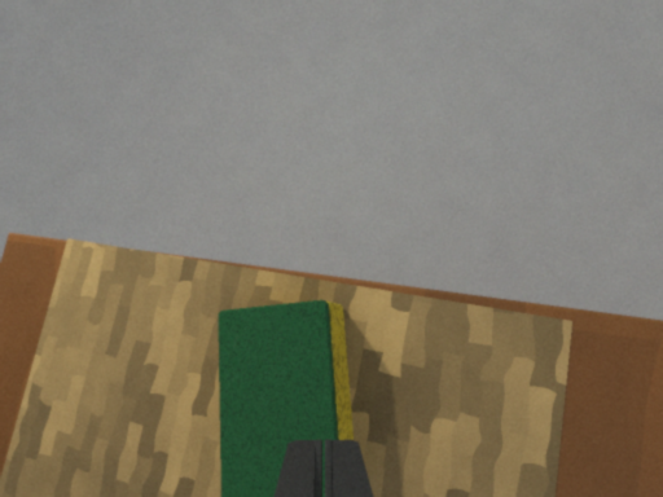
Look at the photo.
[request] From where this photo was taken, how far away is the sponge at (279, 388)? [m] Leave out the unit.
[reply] 0.232
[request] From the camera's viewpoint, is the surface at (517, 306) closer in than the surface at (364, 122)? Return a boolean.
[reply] true
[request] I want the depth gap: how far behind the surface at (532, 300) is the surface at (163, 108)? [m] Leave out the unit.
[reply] 0.437
